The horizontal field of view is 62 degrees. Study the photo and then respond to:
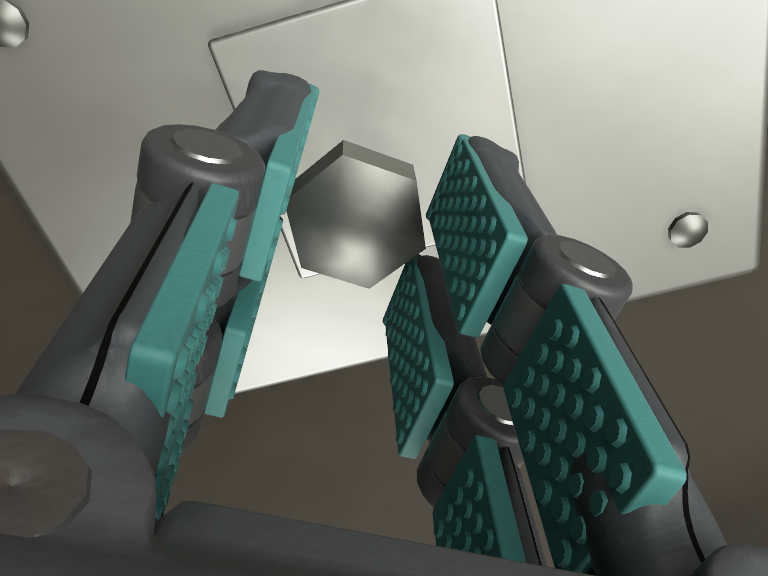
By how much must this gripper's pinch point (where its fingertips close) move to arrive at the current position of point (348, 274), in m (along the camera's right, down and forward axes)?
(-0.002, 0.004, 0.012)

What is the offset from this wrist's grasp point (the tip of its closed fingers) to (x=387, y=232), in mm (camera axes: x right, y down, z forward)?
(7, -5, 4)

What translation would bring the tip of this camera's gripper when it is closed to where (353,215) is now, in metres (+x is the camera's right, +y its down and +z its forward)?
(0.000, -0.008, 0.002)

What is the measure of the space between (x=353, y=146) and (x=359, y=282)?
1.17 inches

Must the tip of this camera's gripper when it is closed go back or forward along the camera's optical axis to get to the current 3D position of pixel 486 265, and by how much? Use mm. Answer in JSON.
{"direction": "back", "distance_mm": 27}

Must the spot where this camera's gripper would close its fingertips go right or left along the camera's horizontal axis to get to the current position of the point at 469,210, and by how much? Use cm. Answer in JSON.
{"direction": "right", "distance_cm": 2.1}

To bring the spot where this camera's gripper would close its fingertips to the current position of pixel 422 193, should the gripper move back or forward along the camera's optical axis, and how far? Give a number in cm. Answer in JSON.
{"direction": "forward", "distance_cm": 6.1}

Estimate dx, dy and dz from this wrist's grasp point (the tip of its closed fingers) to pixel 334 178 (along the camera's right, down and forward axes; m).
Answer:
(-0.004, -0.015, 0.000)

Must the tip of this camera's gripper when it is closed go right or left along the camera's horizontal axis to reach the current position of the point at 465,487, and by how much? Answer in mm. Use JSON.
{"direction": "right", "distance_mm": 19}

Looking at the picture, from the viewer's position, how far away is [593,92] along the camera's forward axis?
0.18m

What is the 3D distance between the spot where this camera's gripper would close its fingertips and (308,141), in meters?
0.06

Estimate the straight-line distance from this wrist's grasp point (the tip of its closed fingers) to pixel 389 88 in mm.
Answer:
65

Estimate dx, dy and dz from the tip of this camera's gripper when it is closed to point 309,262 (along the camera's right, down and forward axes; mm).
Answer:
(-10, 1, 10)

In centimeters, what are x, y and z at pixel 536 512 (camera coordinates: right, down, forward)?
(6.8, 10.0, 28.5)

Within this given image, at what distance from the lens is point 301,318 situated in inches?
8.46

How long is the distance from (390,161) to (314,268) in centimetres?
2.8

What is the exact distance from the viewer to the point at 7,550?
3.2cm

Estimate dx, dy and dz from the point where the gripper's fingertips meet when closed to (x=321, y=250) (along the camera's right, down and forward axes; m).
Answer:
(-0.007, -0.001, 0.007)

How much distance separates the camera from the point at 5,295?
21.5cm

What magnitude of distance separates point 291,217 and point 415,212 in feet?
0.09
